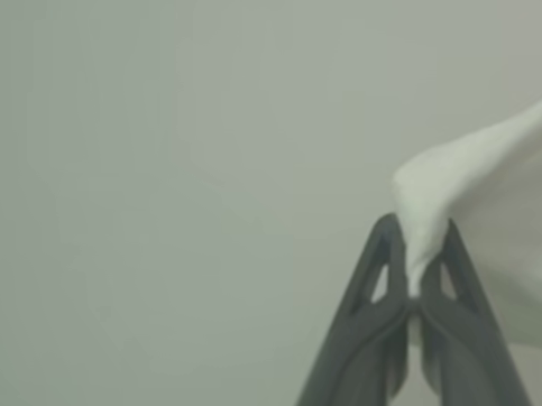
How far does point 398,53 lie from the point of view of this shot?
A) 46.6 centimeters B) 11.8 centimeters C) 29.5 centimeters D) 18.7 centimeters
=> C
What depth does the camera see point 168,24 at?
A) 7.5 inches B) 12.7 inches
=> B
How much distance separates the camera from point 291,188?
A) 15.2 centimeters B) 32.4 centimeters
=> B
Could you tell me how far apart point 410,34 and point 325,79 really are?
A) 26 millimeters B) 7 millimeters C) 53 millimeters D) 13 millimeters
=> C
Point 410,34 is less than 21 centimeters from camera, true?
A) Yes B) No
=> B
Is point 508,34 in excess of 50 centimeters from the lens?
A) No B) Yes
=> A
